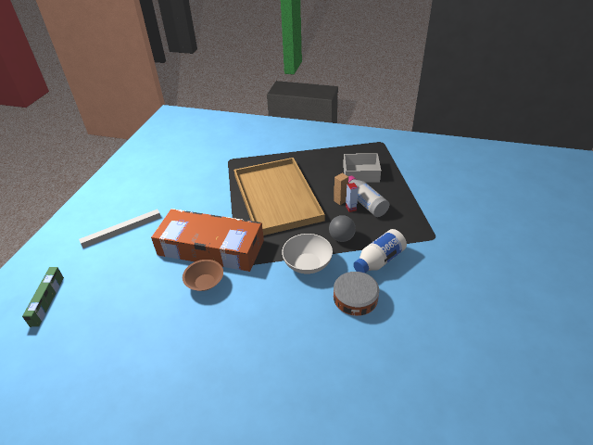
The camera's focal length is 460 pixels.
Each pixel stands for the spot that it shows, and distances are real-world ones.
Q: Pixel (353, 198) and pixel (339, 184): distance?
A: About 4.7cm
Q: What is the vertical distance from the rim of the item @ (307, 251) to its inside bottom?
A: About 3.4cm
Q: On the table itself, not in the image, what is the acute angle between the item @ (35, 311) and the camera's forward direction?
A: About 2°
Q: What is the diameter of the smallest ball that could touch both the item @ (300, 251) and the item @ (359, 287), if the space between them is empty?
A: About 3.7cm
